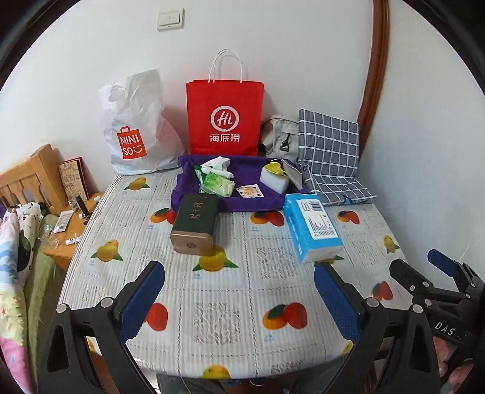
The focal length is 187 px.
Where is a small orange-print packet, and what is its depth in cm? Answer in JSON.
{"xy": [250, 192], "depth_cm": 50.9}
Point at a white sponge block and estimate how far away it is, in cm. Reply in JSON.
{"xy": [274, 179], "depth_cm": 49.6}
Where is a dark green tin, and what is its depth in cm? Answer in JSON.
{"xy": [195, 224], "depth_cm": 34.3}
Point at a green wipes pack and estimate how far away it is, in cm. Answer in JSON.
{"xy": [218, 186], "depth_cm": 45.9}
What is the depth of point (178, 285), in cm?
31.3
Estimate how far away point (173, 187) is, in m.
0.511
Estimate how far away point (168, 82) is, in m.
0.497
